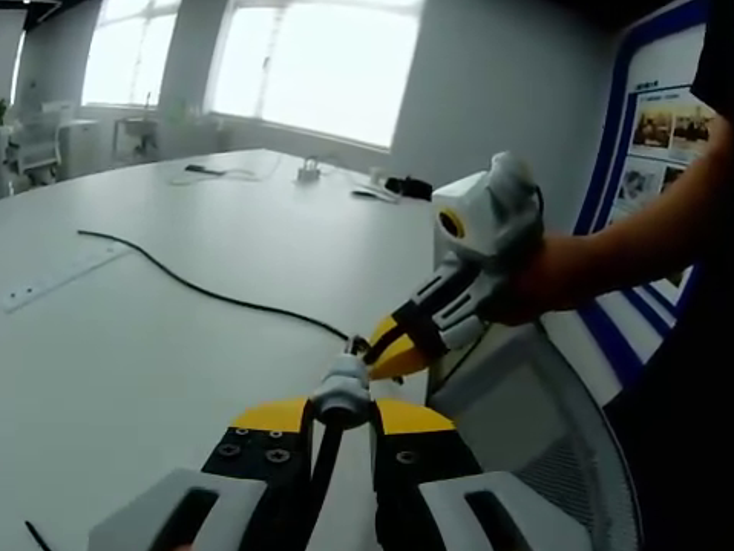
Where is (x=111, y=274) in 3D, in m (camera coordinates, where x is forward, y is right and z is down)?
(0.426, -0.431, 0.006)

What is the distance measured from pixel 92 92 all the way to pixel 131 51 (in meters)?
0.98

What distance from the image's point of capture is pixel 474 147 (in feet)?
6.96

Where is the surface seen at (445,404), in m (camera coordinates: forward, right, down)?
(0.389, 0.103, 0.167)

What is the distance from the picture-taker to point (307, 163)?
1628 mm

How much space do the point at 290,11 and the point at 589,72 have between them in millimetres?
2478

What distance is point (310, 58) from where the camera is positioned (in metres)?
2.19

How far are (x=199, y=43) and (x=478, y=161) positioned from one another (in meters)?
2.80

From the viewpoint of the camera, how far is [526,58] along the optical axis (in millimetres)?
1754

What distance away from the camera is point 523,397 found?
0.30m

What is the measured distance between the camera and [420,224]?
3.991ft

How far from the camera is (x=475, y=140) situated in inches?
82.51

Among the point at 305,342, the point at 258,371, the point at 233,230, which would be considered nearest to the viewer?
the point at 258,371

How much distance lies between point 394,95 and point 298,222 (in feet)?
5.93

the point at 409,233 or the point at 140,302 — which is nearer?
the point at 140,302

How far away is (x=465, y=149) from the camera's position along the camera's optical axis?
214.2cm

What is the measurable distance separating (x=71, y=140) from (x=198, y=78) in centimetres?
149.9

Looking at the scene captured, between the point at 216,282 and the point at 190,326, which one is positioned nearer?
the point at 190,326

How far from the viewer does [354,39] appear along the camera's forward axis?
2050mm

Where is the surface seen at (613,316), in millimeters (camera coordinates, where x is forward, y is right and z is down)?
(1455, 1414, 254)

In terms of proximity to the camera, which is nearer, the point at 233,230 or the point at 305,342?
the point at 305,342

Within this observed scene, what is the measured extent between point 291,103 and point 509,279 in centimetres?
268.2

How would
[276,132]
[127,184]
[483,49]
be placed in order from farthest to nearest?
1. [276,132]
2. [483,49]
3. [127,184]
